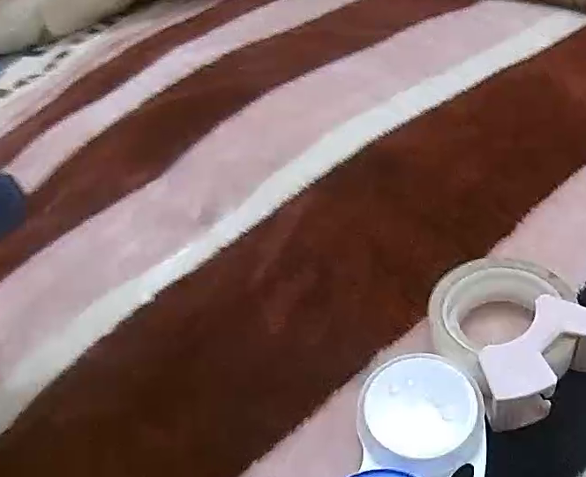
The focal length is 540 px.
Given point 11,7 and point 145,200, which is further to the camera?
point 11,7

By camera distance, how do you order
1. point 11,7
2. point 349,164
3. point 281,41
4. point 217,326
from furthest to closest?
point 11,7
point 281,41
point 349,164
point 217,326

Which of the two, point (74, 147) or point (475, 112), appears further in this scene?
point (74, 147)

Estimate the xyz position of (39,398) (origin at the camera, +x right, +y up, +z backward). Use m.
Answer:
(-0.087, -0.048, -0.163)

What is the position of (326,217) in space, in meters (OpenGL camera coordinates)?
(0.011, 0.007, -0.191)

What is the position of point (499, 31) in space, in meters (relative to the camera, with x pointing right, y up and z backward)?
(0.114, 0.128, -0.291)

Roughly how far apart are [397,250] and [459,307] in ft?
0.117

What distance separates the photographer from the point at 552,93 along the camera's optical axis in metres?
0.230

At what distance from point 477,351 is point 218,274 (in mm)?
93

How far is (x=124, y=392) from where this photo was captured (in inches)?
6.10

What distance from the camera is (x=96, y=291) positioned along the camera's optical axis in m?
0.195

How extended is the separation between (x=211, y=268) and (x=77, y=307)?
5.4cm

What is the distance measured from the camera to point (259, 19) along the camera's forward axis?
369mm

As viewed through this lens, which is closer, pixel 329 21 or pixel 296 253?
pixel 296 253

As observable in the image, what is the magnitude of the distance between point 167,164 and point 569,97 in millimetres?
186

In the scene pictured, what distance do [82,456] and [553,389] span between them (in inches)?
5.12

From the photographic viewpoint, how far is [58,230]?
0.235 m

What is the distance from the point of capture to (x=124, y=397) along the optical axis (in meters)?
0.154

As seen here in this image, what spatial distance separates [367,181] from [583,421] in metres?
0.117

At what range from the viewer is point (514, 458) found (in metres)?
0.113

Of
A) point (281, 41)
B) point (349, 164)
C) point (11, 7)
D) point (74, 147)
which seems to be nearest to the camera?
point (349, 164)

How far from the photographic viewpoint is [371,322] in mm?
152

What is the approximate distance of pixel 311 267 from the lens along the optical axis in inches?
6.86
